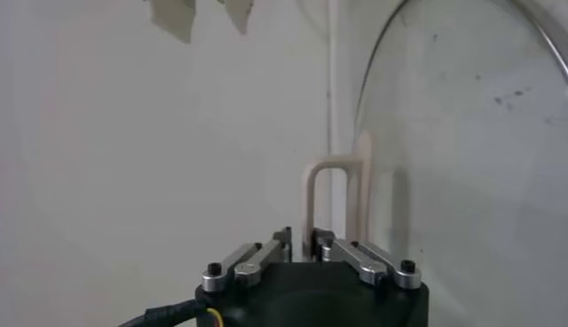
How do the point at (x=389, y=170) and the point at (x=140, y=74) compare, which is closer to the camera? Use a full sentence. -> Of the point at (x=389, y=170) and the point at (x=140, y=74), the shallower in depth is the point at (x=389, y=170).
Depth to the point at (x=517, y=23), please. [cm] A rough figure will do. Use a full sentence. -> Along the camera's viewing axis, the point at (x=517, y=23) is 11 cm out.
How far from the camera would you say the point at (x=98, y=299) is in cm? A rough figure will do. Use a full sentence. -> The z-distance from the camera to the point at (x=98, y=299) is 62 cm.
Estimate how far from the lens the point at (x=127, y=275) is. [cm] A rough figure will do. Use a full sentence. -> In camera coordinates, the point at (x=127, y=275) has a depth of 61 cm.
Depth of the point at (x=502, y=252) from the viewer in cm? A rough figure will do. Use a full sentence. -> From the lens, the point at (x=502, y=252) is about 12 cm away.
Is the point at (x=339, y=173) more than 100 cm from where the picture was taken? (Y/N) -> N
